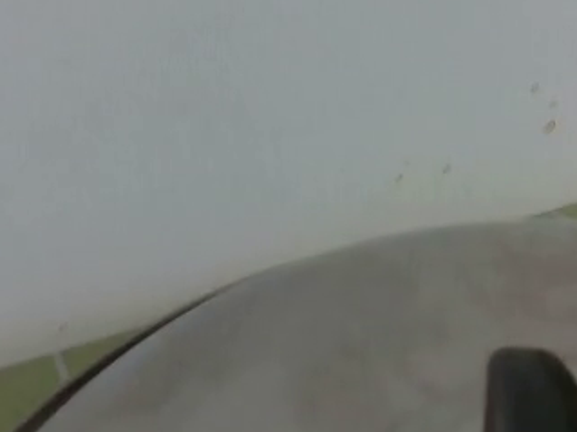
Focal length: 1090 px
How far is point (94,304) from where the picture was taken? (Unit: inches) 15.4in from the camera.
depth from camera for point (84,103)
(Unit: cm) 33.9cm or so.
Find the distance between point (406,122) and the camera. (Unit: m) Looks like 0.402m.
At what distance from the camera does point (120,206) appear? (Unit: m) Its depth is about 0.369m.
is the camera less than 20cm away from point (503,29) no
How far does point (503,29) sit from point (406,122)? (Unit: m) approx 0.049m
